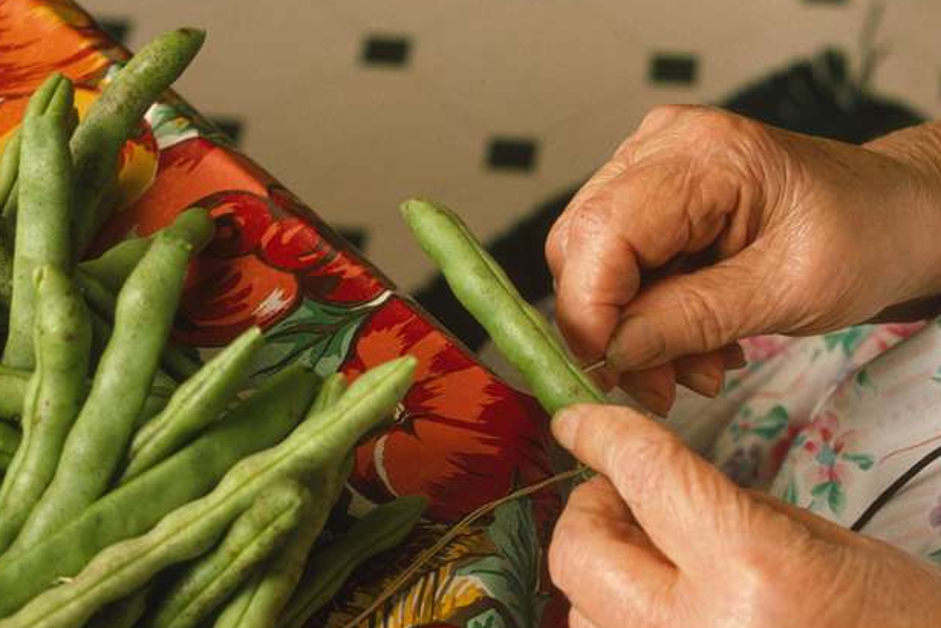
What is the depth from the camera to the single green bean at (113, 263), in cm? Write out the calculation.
Edges: (148, 236), (110, 290)
Physical size across the line of sight ≈ 2.1 cm
Size in pixels = sqrt((148 - 110)^2 + (290 - 236)^2) = 66 px
Focal length ≈ 3250 px
Depth = focal length * physical size / size in pixels = 3250 * 2.1 / 66 = 103.4 cm
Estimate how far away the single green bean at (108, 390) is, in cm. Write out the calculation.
Edges: (182, 220), (50, 534)
Physical size across the line of sight ≈ 10.2 cm
Size in pixels = sqrt((182 - 50)^2 + (534 - 220)^2) = 341 px
Depth = focal length * physical size / size in pixels = 3250 * 10.2 / 341 = 97.2 cm
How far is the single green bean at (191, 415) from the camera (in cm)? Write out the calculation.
Edges: (125, 463), (261, 342)
Physical size across the line of sight ≈ 5.5 cm
Size in pixels = sqrt((261 - 125)^2 + (463 - 342)^2) = 182 px
Depth = focal length * physical size / size in pixels = 3250 * 5.5 / 182 = 98.2 cm
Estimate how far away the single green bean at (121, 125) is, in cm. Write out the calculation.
Edges: (197, 28), (74, 252)
Physical size across the line of sight ≈ 8.4 cm
Size in pixels = sqrt((197 - 74)^2 + (252 - 28)^2) = 256 px
Depth = focal length * physical size / size in pixels = 3250 * 8.4 / 256 = 106.6 cm
